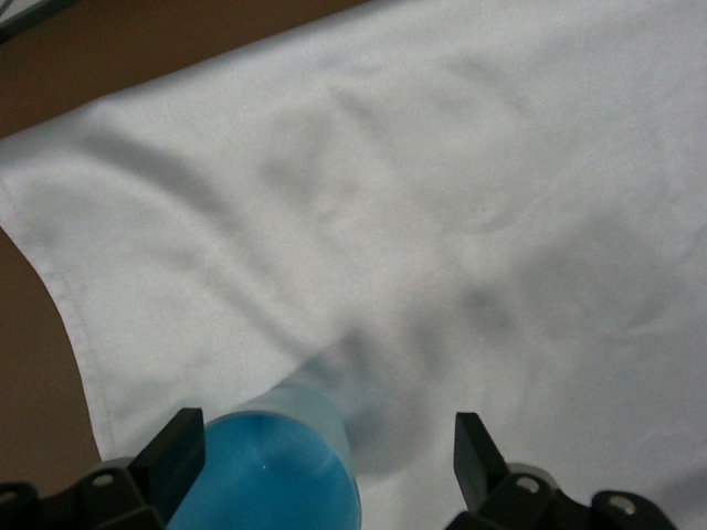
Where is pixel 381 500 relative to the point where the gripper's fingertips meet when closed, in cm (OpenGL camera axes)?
(2.4, -6.4, -6.9)

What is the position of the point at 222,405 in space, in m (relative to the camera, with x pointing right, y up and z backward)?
(-0.076, -0.077, -0.242)

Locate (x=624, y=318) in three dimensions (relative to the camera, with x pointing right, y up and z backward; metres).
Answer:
(0.149, -0.027, -0.236)

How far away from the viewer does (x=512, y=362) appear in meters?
0.237

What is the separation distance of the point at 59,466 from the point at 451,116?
0.996 feet

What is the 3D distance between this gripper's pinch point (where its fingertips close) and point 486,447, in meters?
0.064

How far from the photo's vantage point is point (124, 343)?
0.244m

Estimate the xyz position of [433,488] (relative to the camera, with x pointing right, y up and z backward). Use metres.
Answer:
(0.042, -0.120, -0.233)

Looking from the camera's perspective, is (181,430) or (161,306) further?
(161,306)

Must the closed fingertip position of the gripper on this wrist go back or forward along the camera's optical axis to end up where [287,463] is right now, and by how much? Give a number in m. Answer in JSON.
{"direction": "forward", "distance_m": 0.072}

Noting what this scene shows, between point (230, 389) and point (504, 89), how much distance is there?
231 mm

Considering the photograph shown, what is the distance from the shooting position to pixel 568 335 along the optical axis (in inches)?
9.31

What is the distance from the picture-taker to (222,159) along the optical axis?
0.798 feet

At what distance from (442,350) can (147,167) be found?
19.5 centimetres

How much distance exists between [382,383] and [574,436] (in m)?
0.109

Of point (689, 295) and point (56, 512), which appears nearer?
point (56, 512)

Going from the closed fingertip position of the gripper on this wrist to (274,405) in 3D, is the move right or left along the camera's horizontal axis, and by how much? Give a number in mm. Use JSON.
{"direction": "left", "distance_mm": 30}

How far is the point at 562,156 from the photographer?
0.241 metres

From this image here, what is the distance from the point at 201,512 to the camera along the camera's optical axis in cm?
18.0

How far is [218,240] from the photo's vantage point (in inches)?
9.55

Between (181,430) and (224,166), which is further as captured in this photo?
(224,166)

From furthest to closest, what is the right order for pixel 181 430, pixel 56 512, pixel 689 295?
1. pixel 689 295
2. pixel 181 430
3. pixel 56 512

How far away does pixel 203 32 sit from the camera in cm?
25.3

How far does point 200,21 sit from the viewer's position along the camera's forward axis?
0.832 ft

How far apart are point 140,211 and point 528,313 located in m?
0.225

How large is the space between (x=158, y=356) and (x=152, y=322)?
0.76 inches

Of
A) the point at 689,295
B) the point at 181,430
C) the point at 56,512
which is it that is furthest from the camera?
the point at 689,295
